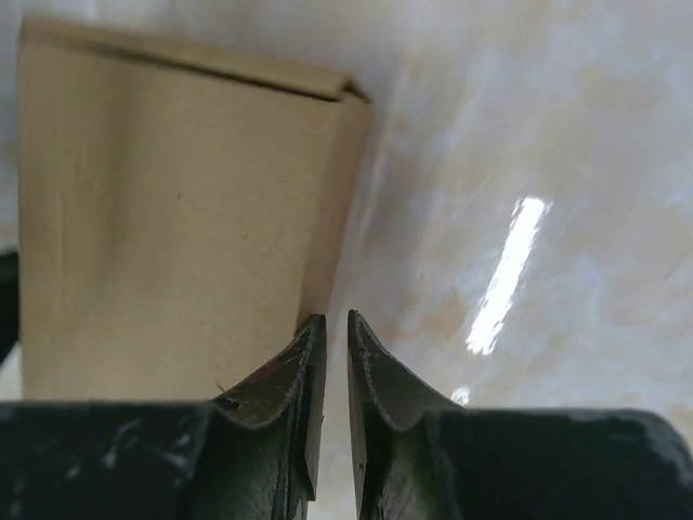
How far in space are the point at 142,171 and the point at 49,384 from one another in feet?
0.264

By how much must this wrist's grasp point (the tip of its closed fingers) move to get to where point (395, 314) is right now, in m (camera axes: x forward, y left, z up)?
(0.022, -0.024, 0.000)

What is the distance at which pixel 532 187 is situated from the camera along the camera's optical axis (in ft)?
0.491

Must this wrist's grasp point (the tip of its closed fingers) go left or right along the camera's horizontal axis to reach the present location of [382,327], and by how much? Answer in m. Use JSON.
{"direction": "right", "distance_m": 0.019}

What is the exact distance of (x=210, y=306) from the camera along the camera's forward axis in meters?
0.120

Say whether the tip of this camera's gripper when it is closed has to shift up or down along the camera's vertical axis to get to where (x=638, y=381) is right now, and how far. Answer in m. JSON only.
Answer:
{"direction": "down", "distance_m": 0.026}

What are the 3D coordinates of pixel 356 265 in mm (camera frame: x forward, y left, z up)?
(168, -4, -1)

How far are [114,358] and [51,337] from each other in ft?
0.074

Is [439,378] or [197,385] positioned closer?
[197,385]

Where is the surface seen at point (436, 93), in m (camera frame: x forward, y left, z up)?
(0.147, -0.031, 0.059)

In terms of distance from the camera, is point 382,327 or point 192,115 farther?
point 382,327

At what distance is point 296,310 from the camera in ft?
0.379

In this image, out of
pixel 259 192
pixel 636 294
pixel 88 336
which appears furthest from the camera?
pixel 636 294

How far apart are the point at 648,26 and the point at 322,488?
0.725 ft

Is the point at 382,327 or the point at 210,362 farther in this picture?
the point at 382,327

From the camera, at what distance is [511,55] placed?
0.140 metres

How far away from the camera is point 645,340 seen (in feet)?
0.517

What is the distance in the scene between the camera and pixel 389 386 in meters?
0.085

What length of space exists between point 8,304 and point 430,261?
0.499ft

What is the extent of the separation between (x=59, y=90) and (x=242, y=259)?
71 millimetres

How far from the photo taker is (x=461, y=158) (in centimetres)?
15.1

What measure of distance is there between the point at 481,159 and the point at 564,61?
40 mm

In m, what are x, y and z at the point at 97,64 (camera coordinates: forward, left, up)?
(0.114, 0.068, 0.054)

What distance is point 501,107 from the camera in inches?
5.68

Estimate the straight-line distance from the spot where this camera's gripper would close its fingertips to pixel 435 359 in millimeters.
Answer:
51

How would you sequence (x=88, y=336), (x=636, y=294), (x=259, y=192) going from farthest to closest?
1. (x=636, y=294)
2. (x=88, y=336)
3. (x=259, y=192)

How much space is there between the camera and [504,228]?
0.155 metres
